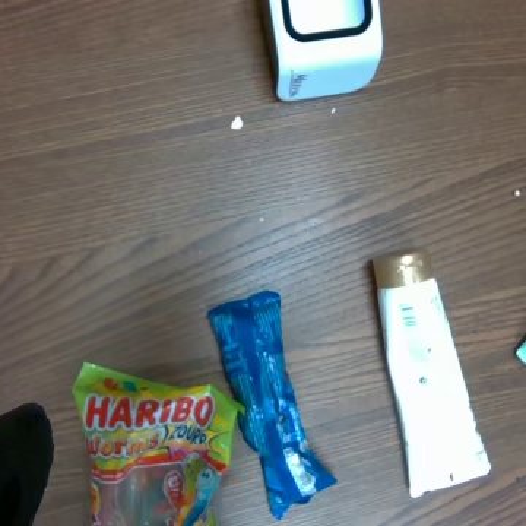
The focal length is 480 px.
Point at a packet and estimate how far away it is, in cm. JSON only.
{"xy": [157, 425], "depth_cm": 36.3}
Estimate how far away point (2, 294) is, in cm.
39.0
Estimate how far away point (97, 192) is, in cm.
40.6
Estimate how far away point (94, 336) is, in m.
0.397
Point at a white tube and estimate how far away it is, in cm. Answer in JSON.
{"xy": [446, 455], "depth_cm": 41.3}
